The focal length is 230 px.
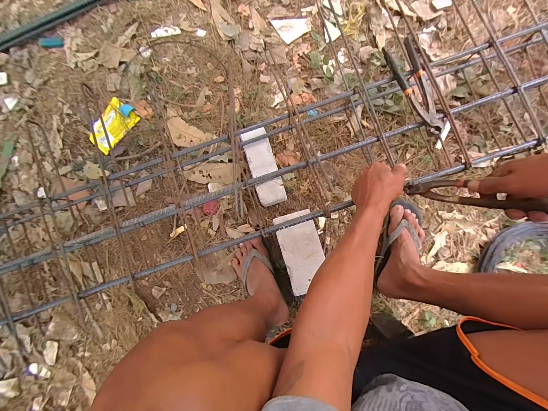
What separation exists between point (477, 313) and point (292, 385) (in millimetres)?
361

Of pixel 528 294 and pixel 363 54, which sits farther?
pixel 363 54

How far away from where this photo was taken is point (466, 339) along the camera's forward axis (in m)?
0.349

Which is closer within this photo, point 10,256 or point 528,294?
point 528,294

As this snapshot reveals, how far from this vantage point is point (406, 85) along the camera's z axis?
1.530 feet

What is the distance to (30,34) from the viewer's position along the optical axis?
24.57 inches

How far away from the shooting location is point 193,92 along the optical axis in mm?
652

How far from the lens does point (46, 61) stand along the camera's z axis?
24.69 inches

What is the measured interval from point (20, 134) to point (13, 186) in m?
0.141

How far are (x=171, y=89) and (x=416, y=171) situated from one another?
2.332 feet

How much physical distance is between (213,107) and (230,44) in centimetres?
17.3

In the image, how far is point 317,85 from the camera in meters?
0.647

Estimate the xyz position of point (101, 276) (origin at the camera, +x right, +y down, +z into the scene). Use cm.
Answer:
(-47.0, 19.4, 63.5)

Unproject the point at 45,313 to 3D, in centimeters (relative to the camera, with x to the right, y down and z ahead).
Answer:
(-62.7, 29.5, 64.0)

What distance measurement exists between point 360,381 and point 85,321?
2.310ft

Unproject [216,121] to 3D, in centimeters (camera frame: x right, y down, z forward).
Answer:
(-16.3, -23.6, 65.8)

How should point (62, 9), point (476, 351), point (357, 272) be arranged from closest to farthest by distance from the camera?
point (357, 272)
point (476, 351)
point (62, 9)

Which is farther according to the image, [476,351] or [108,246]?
[108,246]

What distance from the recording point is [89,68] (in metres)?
0.630

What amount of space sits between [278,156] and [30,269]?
2.496ft

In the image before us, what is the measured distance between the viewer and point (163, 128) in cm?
64.7

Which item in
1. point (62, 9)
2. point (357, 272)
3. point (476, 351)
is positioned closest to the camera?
point (357, 272)

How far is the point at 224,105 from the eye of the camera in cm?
65.5
